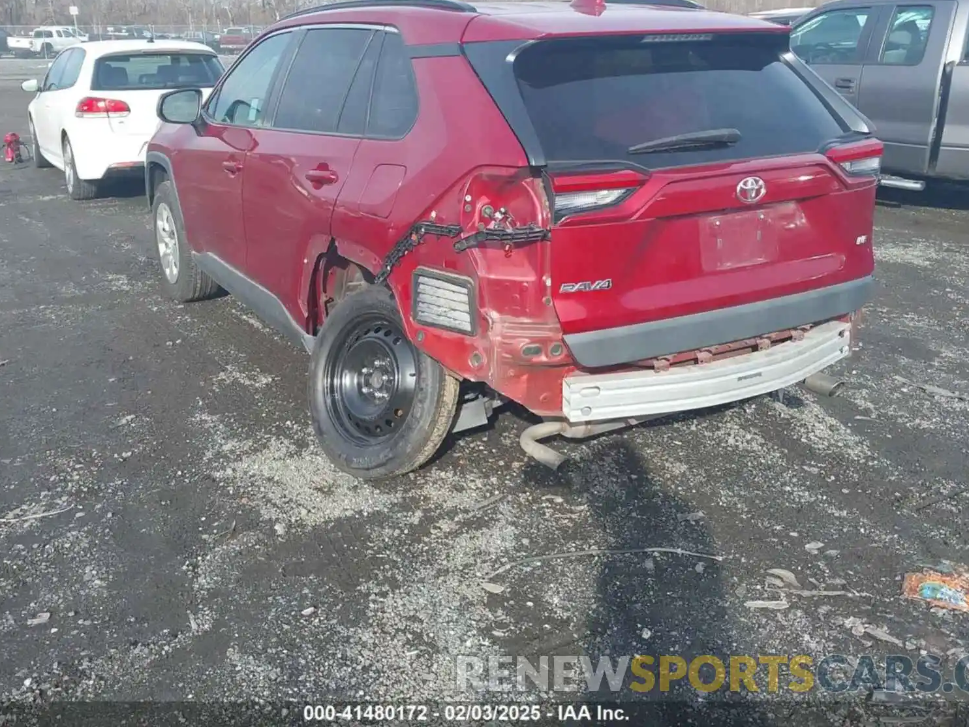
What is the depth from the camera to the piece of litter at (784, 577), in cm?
317.2
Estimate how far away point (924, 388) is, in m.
4.738
